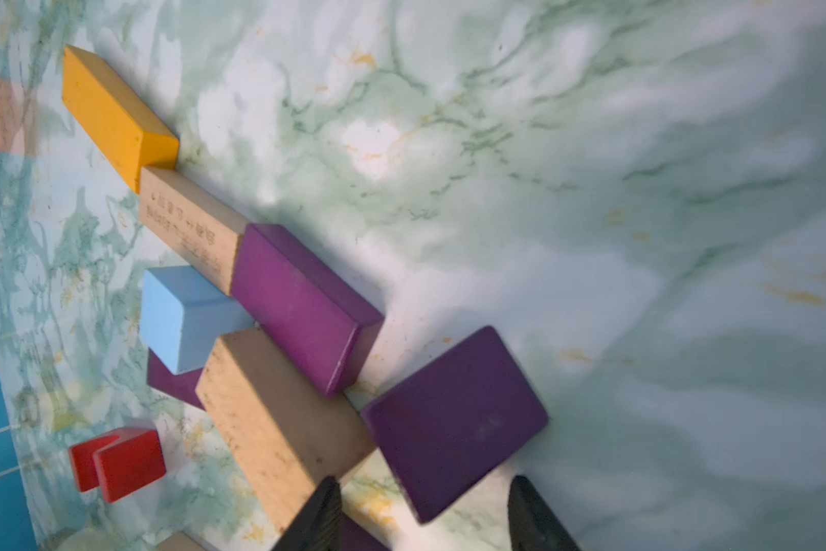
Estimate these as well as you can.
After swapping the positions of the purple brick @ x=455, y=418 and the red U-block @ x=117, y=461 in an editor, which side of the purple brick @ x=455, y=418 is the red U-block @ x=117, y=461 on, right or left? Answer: Right
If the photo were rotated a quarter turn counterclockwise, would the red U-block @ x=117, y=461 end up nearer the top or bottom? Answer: Bottom
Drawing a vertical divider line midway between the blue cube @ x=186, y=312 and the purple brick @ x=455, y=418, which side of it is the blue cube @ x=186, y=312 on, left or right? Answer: Left
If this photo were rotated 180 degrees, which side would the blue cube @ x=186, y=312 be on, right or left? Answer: Right
